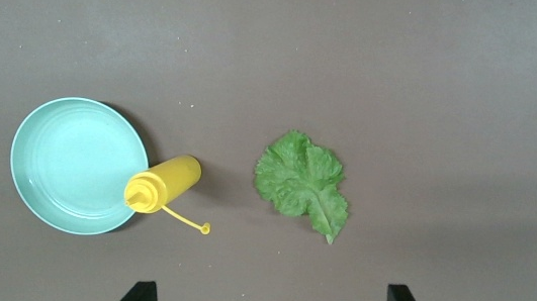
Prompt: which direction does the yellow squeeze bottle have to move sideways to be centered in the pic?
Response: Right

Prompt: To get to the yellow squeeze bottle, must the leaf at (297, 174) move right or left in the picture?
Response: Left

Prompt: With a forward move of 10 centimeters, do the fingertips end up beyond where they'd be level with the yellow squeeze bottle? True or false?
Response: False

